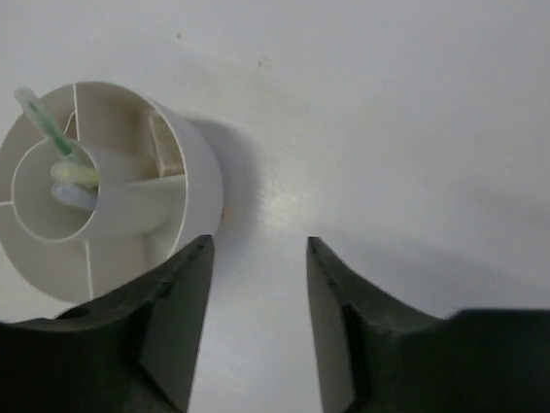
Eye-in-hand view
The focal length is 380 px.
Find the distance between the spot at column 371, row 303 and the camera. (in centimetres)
8 cm

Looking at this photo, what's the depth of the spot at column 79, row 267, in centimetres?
30 cm

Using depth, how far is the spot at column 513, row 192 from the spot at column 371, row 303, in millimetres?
253 mm

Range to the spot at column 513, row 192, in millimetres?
280 mm

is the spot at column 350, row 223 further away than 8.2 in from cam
Yes

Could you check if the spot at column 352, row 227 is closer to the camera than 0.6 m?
Yes

